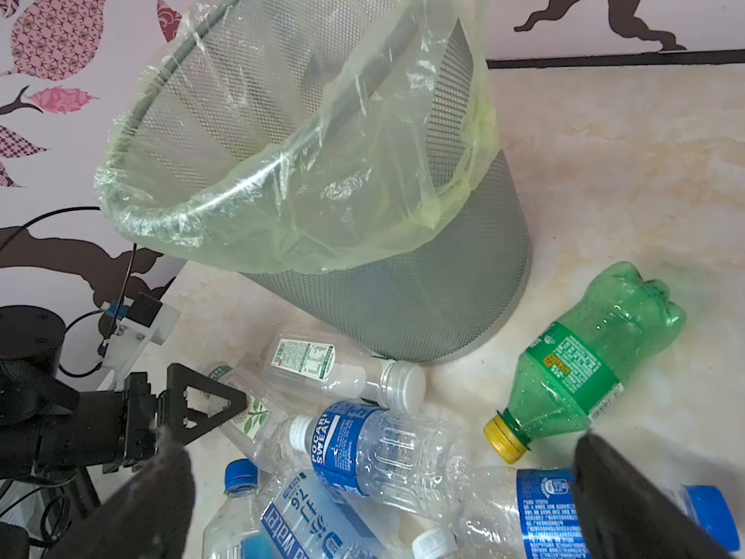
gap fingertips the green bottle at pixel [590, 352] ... 0.245 meters
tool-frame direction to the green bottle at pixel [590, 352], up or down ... down
